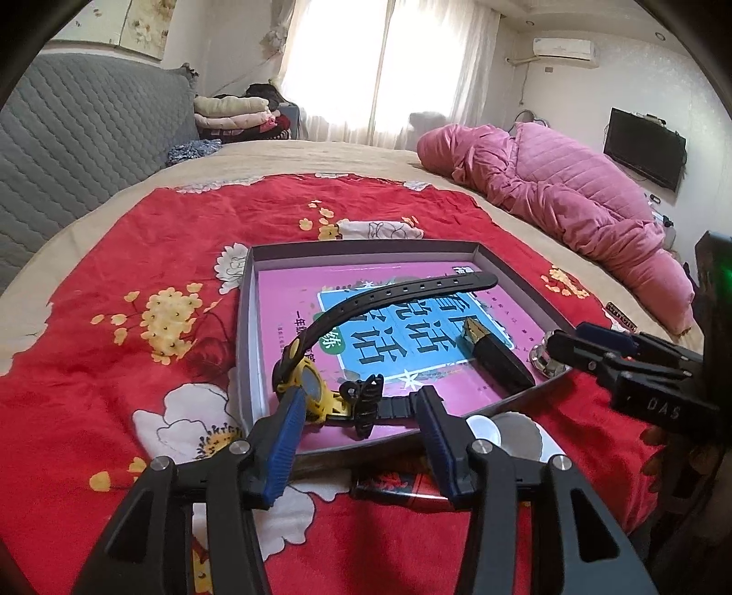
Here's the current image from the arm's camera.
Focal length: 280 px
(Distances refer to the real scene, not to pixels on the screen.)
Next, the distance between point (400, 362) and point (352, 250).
About 15.8 cm

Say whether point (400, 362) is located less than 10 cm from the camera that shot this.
No

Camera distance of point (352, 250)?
About 31.8 cm

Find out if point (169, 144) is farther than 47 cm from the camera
Yes

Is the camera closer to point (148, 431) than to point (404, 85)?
Yes

